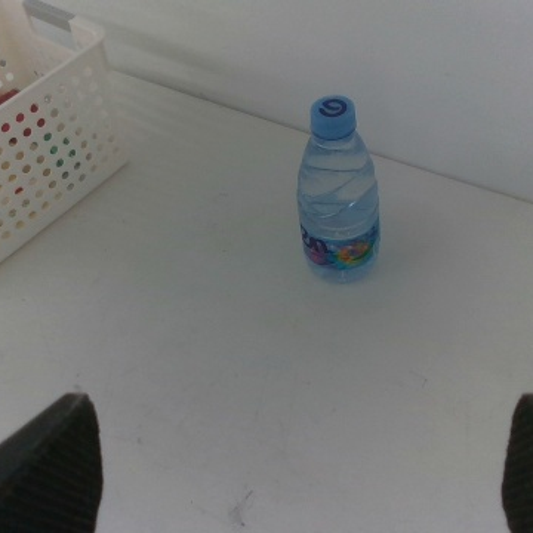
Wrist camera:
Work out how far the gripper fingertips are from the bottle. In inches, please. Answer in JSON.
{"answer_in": 15.0}
